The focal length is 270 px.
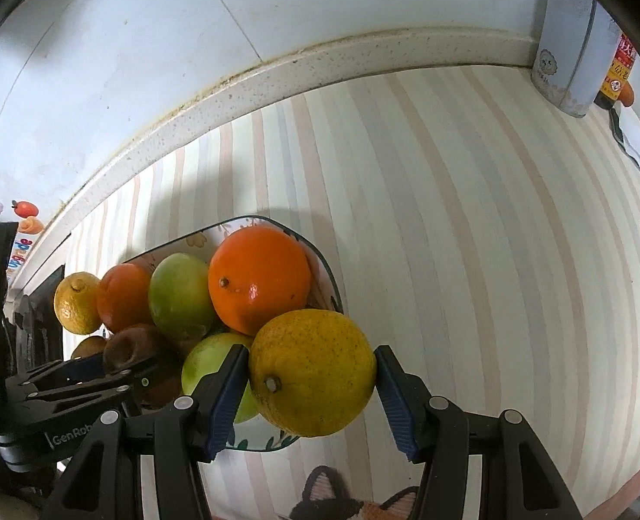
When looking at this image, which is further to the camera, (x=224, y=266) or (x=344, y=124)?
(x=344, y=124)

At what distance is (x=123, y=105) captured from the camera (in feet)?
0.62

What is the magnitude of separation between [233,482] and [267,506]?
3.5 cm

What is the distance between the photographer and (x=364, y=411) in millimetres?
152

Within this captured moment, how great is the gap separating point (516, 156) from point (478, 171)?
4.5 centimetres

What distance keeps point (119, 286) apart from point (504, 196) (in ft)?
0.99

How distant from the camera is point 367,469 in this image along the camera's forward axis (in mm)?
139

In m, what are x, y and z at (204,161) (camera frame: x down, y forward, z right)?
(-0.104, 0.246, -0.118)

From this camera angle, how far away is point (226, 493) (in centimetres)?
15.5

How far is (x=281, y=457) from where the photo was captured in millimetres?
155

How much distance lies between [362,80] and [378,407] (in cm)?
27.9

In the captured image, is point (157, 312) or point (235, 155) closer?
point (157, 312)

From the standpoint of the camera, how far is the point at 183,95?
0.21 m

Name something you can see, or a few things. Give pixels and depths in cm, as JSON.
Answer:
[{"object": "yellow citrus", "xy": [311, 372], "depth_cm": 8.7}]

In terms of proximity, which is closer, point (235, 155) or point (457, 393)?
point (457, 393)

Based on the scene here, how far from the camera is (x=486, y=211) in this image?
6.38 inches

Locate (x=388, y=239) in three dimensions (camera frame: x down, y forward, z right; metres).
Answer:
(-0.014, 0.176, 0.046)

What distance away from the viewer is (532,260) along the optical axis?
0.475ft
